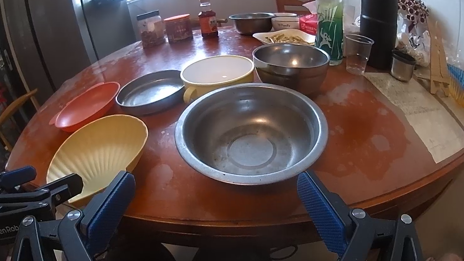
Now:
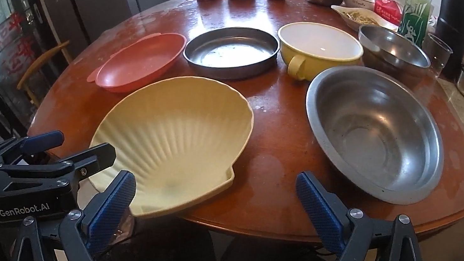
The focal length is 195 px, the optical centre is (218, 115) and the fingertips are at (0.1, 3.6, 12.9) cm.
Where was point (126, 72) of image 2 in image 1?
[77, 116]
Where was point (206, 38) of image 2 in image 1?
[137, 83]
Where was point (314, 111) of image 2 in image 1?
[181, 133]
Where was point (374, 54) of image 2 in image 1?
[264, 70]
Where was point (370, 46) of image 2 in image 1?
[259, 65]
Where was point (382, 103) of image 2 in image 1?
[269, 110]
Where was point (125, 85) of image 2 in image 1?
[74, 125]
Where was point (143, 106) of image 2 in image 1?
[84, 141]
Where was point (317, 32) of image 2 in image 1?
[217, 63]
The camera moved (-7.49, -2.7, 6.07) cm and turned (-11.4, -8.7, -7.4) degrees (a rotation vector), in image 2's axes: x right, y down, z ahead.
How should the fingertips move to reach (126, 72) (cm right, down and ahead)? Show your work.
Same point in image 1: (77, 116)
Lens distortion: too large to triangulate
Estimated depth ~ 28.5 cm
Right of the camera ~ -14.7 cm
Down from the camera ~ -7.0 cm
Offset = (right, down, depth) - fingertips = (-14.7, -7.0, 28.5) - (0.1, 3.6, 12.9) = (-14.8, -10.6, 15.6) cm
Would closing now pinch that exact spot? no
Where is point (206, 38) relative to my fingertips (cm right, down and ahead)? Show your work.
Same point in image 1: (137, 83)
Lens distortion: too large to triangulate
Estimated depth ~ 30.7 cm
Right of the camera ~ -1.9 cm
Down from the camera ~ -13.0 cm
Offset = (right, down, depth) - fingertips = (-1.9, -13.0, 30.7) - (0.1, 3.6, 12.9) = (-2.0, -16.6, 17.8) cm
Would closing now pinch that exact spot? no
